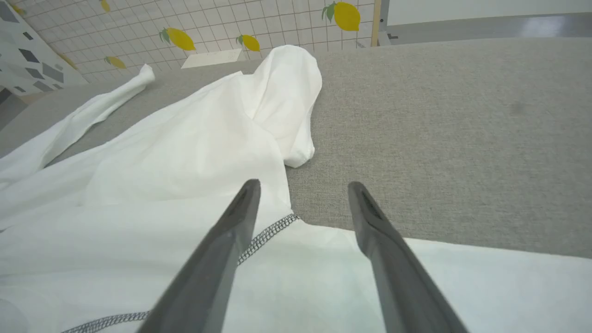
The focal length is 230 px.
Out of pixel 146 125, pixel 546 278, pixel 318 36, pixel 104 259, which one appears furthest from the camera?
pixel 318 36

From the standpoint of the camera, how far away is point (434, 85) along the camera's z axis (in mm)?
237

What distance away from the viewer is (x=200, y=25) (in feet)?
2.534

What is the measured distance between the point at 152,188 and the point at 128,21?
929 millimetres

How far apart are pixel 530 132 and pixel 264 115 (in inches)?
9.12

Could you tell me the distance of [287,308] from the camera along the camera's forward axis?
0.456 ft

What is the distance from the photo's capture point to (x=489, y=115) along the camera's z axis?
7.98 inches

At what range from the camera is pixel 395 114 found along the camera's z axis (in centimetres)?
21.8

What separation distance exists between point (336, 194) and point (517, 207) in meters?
0.124

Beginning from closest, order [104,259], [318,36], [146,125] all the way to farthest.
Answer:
[104,259]
[146,125]
[318,36]

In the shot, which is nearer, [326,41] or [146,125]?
[146,125]

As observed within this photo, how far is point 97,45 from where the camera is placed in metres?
0.867

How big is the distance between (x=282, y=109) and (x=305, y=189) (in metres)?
0.081

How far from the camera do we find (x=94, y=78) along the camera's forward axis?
100.3 centimetres

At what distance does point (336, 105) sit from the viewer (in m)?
0.237

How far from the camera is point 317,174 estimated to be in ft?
0.623

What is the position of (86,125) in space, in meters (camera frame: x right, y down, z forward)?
(-0.279, -0.054, 0.295)

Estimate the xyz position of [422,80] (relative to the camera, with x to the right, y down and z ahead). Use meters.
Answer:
(0.138, -0.093, 0.245)

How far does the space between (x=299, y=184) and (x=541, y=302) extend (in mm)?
165

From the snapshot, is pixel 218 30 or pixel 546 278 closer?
pixel 546 278

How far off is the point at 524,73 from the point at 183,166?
352 millimetres

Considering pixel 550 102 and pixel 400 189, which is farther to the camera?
pixel 550 102

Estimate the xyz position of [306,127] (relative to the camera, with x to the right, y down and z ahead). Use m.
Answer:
(0.010, -0.033, 0.202)
